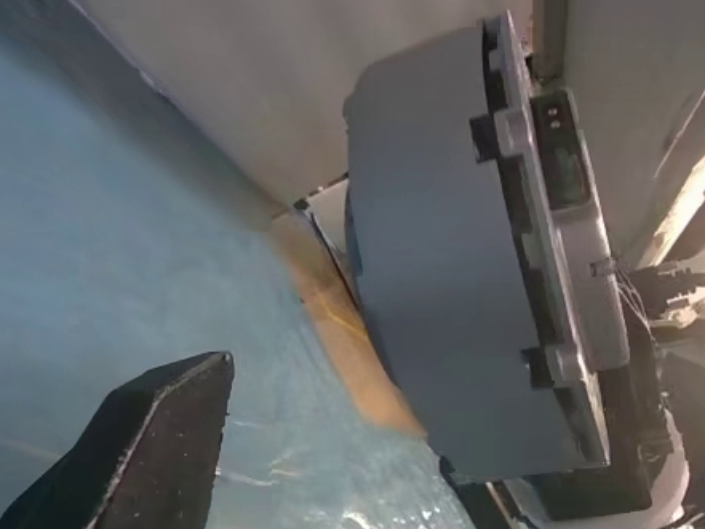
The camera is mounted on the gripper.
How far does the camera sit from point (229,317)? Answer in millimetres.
442 mm.
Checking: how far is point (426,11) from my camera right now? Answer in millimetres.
707 mm.
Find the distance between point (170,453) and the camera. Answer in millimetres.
78 mm.
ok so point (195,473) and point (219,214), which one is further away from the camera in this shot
Point (219,214).
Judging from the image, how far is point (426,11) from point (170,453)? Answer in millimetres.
706 mm.
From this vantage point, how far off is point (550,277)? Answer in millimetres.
92 mm.
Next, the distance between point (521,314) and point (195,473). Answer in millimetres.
53 mm.
